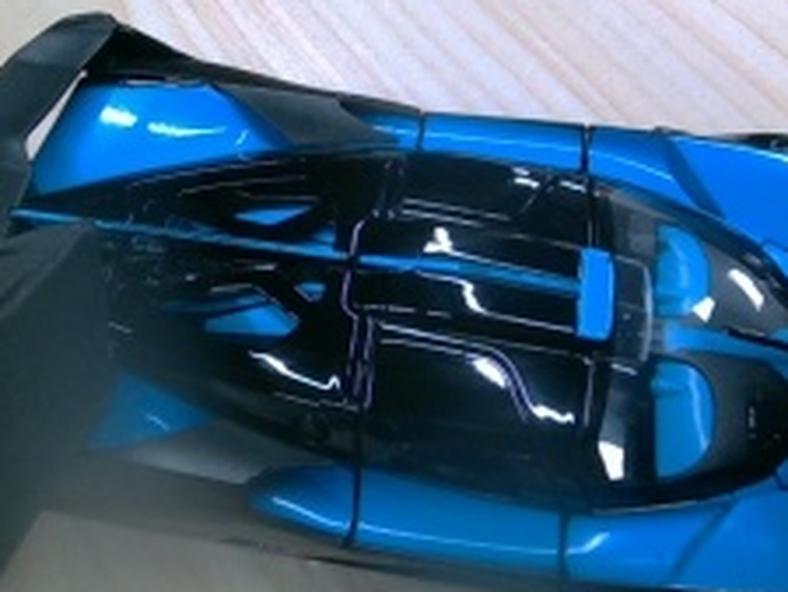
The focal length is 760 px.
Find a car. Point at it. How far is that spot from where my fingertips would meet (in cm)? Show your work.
Where the fingertips would meet: at (461, 250), depth ~ 11.2 cm
Car: at (471, 320), depth ~ 8.9 cm
Forward = object depth - fingertip depth = 8.9 - 11.2 = -2.3 cm
Right of the fingertips ~ -0.1 cm
Down from the fingertips ~ 0.7 cm
Straight-line distance = sqrt(forward**2 + right**2 + down**2) = sqrt((-2.3)**2 + (-0.1)**2 + 0.7**2) = 2.4 cm
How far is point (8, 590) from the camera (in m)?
0.107
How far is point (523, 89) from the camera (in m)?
0.147
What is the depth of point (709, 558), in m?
0.086
